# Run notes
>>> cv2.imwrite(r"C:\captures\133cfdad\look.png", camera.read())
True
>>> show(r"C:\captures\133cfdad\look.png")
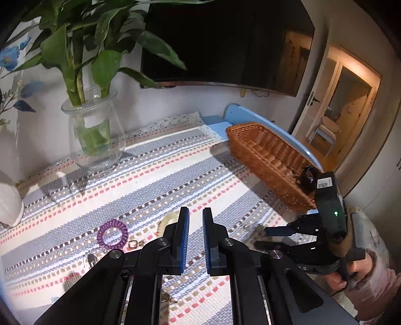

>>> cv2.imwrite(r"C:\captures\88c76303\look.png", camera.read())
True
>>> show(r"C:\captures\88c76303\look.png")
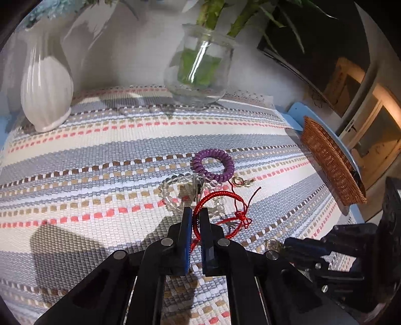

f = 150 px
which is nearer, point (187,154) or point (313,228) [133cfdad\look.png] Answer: point (313,228)
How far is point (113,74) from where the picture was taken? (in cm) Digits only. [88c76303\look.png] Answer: 24.4
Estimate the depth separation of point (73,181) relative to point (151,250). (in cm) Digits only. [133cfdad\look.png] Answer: 18.4
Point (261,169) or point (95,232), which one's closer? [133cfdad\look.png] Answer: point (95,232)
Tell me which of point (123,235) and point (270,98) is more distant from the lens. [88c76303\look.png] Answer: point (270,98)
